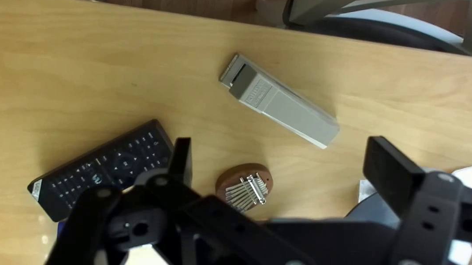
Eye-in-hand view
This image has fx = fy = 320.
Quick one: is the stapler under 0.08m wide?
Yes.

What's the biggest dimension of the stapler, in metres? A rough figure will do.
0.14m.

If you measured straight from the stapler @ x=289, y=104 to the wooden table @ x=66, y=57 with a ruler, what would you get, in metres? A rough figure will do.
0.24m.

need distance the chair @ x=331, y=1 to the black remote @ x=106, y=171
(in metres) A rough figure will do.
0.37m.

